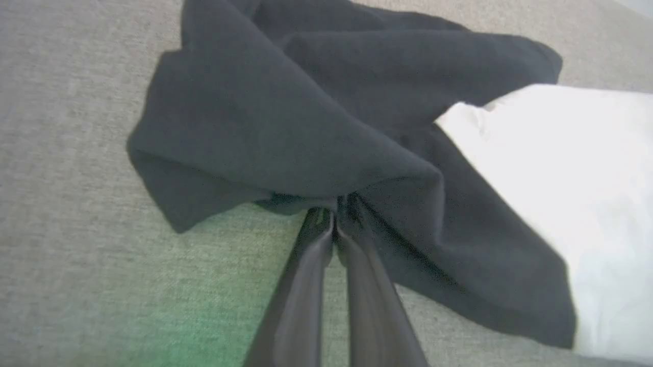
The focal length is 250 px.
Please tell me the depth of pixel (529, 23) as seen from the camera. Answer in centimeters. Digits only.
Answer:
18.0
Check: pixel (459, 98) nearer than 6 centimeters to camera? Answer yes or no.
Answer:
No
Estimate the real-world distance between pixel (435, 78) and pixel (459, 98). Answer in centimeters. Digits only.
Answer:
1.9
